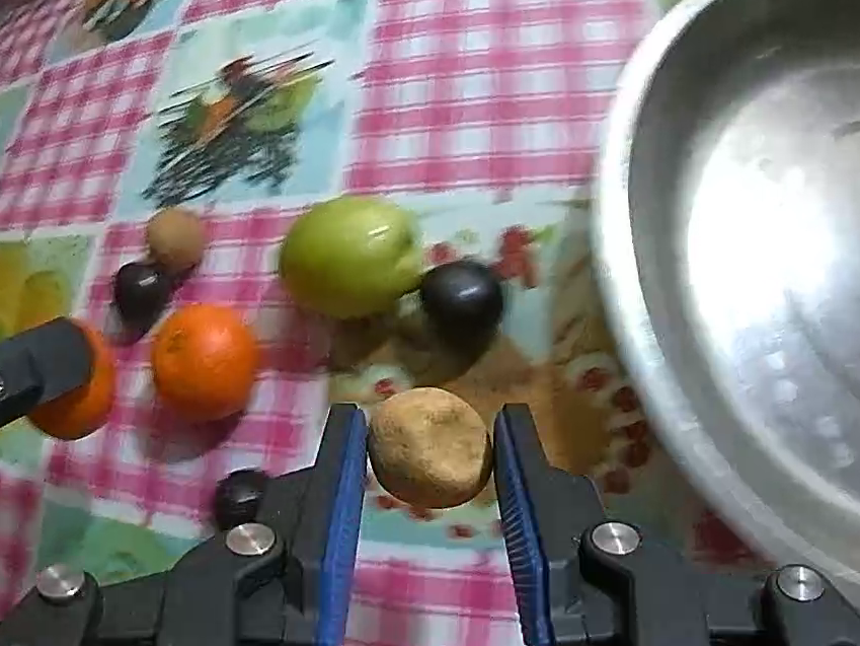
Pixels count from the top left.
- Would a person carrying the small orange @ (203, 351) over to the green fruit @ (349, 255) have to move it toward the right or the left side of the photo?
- Right
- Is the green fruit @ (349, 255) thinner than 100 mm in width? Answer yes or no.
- Yes
